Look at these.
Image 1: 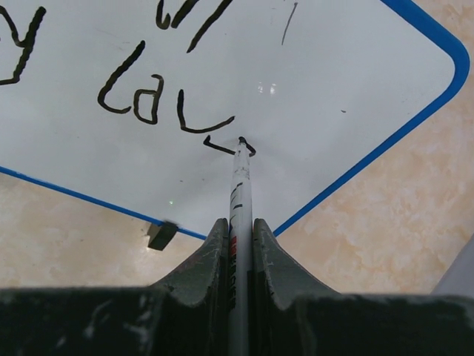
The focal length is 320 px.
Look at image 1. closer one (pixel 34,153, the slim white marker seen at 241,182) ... the slim white marker seen at 241,182
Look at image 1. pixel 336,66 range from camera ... 13.8 cm
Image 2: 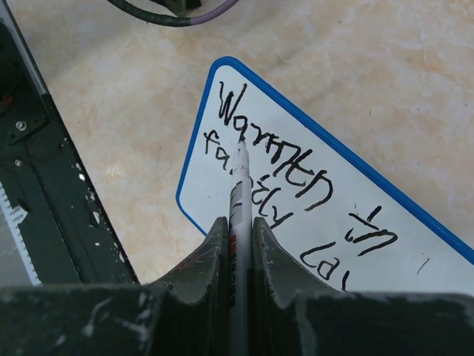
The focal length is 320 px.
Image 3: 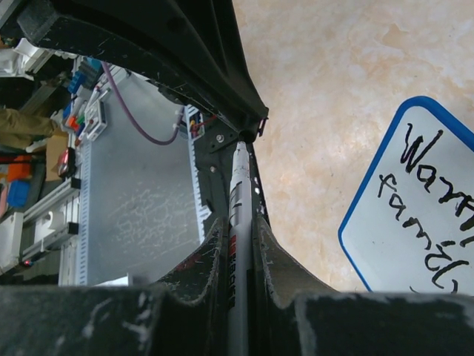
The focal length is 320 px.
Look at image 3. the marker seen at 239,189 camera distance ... 14.9 cm
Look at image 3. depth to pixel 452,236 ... 20.3 cm
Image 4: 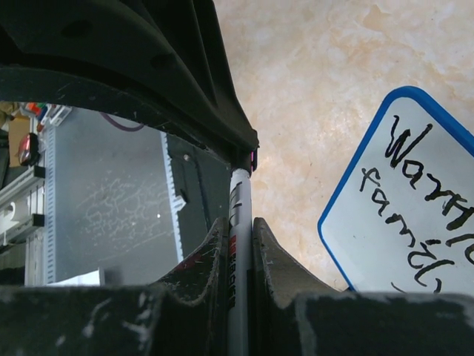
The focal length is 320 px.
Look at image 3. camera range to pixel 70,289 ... 3.4 cm
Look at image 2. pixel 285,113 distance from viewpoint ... 22.8 cm
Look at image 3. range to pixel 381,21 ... 42.4 cm
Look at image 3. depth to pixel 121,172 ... 72.4 cm
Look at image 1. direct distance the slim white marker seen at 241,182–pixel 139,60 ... 7.2 cm
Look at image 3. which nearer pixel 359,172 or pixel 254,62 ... pixel 359,172
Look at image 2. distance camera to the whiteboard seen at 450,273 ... 19.8 cm
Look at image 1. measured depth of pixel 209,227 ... 25.6 cm
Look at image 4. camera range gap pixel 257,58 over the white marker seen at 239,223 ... 36.2 cm
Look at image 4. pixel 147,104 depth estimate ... 12.3 cm
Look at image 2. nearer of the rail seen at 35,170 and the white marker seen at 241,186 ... the white marker
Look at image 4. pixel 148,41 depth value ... 9.4 cm
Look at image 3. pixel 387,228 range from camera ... 26.6 cm
